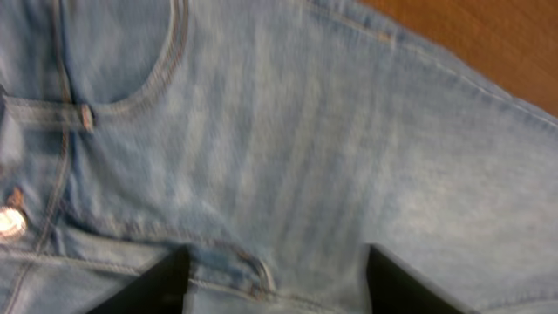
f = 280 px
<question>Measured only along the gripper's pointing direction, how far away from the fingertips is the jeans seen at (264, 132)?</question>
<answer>11.3 centimeters</answer>
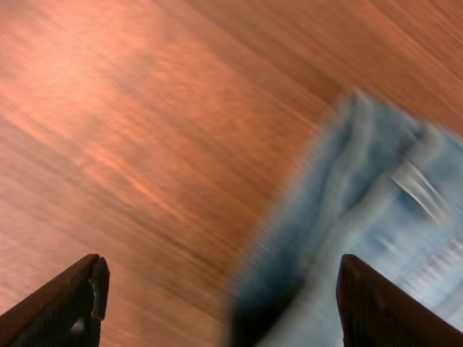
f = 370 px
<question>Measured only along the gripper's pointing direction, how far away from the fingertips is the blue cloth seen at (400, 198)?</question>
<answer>14.2 centimeters</answer>
